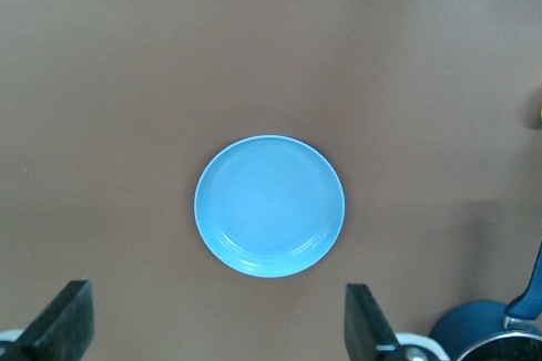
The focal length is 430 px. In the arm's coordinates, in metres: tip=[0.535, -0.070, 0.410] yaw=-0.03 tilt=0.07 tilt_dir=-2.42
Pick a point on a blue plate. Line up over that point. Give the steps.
Blue plate: at (268, 199)
Spot straight below the gripper: (255, 131)
Gap right in the picture: about 0.017 m
Gap up in the picture: about -0.094 m
Picture right, in the arm's axes = (cos(yaw), sin(yaw)) = (cos(-0.03), sin(-0.03)) = (1.000, -0.030)
Picture up, in the arm's axes = (-sin(yaw), cos(yaw)) = (0.030, 1.000)
Move = gap right * picture right + gap up * picture up = 0.017 * (1.000, -0.030) + (-0.094) * (0.030, 1.000) = (0.014, -0.095) m
Goal = tip + move = (0.535, -0.070) + (0.014, -0.095) = (0.549, -0.165) m
Distance to move = sqrt(0.014^2 + (-0.095)^2) = 0.096 m
Lined up before the move (within 0.02 m)? 0.096 >= 0.02, so no
